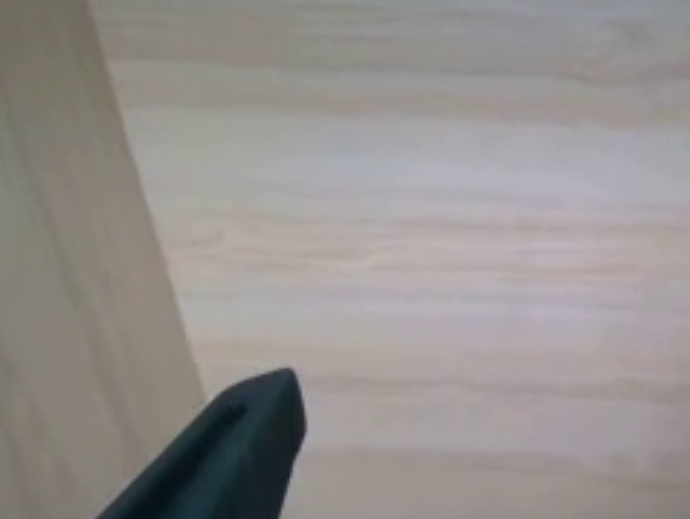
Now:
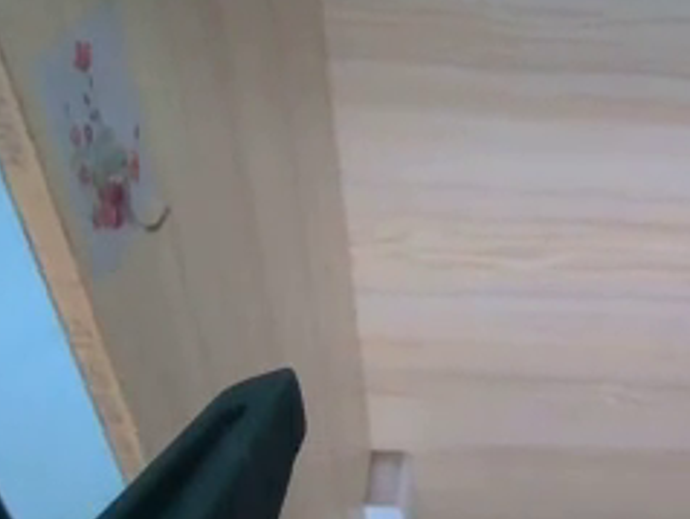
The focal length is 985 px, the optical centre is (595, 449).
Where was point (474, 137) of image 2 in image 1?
[266, 136]
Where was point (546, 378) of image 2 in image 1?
[384, 379]
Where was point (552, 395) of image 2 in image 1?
[393, 397]
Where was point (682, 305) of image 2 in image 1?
[510, 305]
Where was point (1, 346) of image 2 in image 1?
out of view
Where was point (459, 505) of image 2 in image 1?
[318, 508]
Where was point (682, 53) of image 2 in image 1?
[465, 48]
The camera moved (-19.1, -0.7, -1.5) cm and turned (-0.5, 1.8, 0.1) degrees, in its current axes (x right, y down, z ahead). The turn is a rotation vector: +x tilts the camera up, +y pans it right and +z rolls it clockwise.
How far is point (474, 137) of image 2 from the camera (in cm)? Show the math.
Same point in image 1: (266, 136)
Lens distortion: small
With the camera's turn undone = (266, 136) rotated by (0.5, -1.8, -0.1) degrees = (230, 124)
Parallax in x = 230 - 474 = -244 px
Pixels from centre = 230 - 595 = -365 px
Depth = (focal length × move right - pixels from centre × move ahead) / parallax = (985 × (-19.1) - (-365) × (-1.5)) / (-244) = (-18813.5 - 547.5) / (-244) = -19361 / (-244) = 79.3 cm
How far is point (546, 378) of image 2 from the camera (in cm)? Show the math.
Same point in image 1: (384, 379)
Lens distortion: small
With the camera's turn undone = (384, 379) rotated by (0.5, -1.8, -0.1) degrees = (351, 370)
Parallax in x = 351 - 546 = -195 px
Pixels from centre = 351 - 595 = -244 px
Depth = (focal length × move right - pixels from centre × move ahead) / parallax = (985 × (-19.1) - (-244) × (-1.5)) / (-195) = (-18813.5 - 366) / (-195) = -19179.5 / (-195) = 98.4 cm
